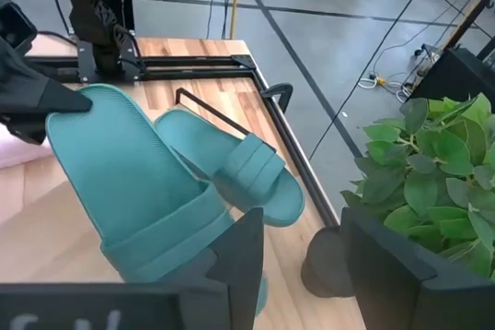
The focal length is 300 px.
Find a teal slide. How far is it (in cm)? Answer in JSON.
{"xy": [238, 163], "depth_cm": 41.9}
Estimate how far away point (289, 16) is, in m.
3.213
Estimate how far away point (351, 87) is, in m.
2.699
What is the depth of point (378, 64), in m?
3.064
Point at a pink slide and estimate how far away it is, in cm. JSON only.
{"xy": [9, 151], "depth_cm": 51.8}
